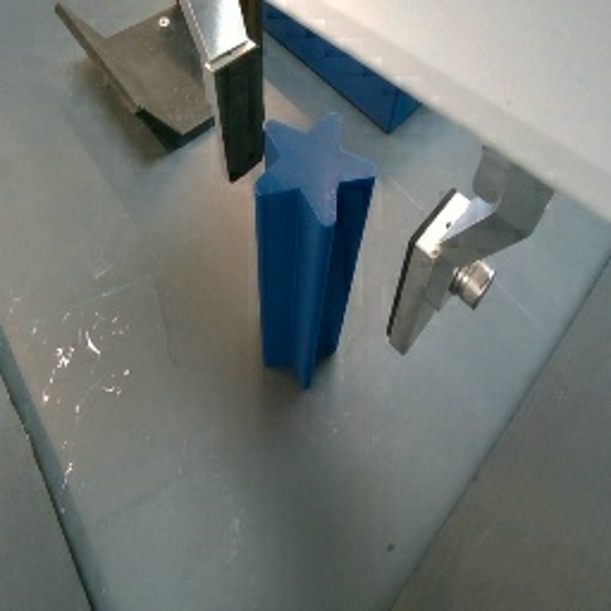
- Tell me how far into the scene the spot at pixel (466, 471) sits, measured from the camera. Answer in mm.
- It's about 190 millimetres away.
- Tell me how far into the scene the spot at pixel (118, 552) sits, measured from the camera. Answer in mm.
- It's about 167 millimetres away.
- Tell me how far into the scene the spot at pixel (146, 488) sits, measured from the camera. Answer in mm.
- It's about 179 millimetres away.
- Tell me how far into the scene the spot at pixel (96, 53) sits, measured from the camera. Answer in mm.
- It's about 252 millimetres away.
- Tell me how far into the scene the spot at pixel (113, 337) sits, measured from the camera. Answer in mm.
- It's about 210 millimetres away.
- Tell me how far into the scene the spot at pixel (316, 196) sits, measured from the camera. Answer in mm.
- It's about 123 millimetres away.
